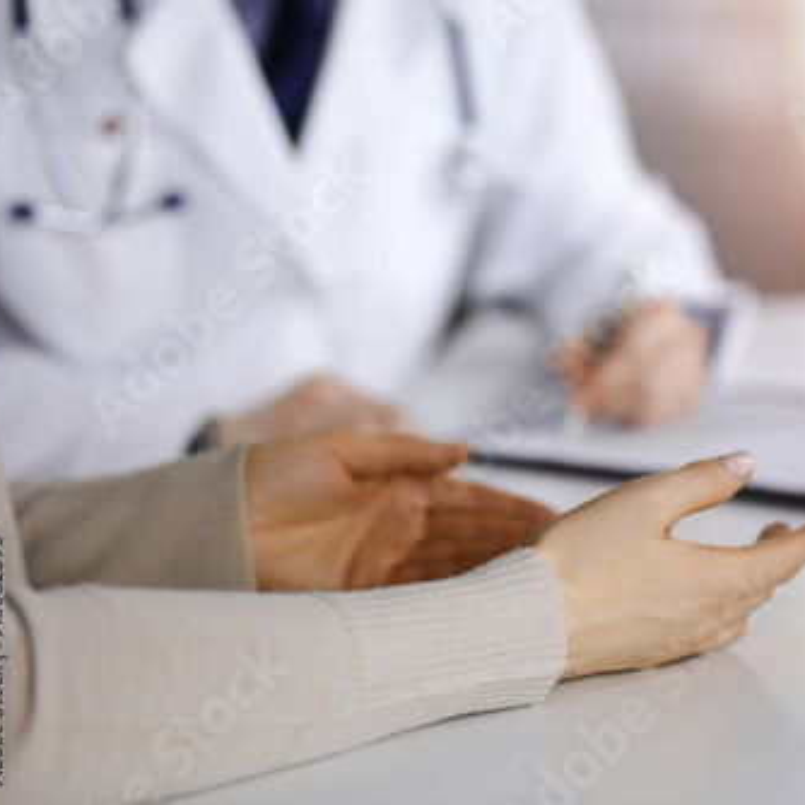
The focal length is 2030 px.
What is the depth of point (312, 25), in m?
1.18
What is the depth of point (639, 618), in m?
0.68
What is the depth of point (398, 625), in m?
0.65
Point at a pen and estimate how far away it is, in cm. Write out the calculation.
Position in the image: (596, 355)
Edge pixels: (565, 437), (627, 304)
Apparent size = sqrt((627 - 565)**2 + (437 - 304)**2) = 147 px
Physical size ~ 8.2 cm
Depth = focal length * physical size / apparent size = 2030 * 8.2 / 147 = 113.2 cm
